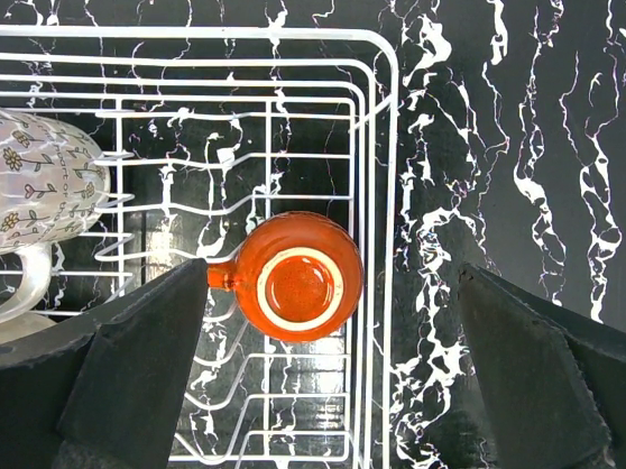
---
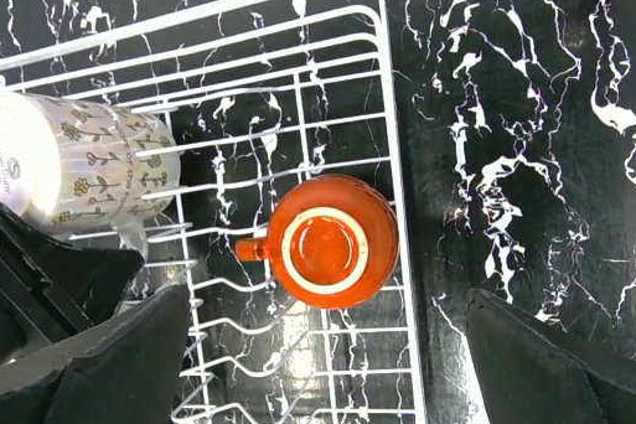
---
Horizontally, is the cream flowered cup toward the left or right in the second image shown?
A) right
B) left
B)
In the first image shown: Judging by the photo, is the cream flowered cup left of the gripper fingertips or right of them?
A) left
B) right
A)
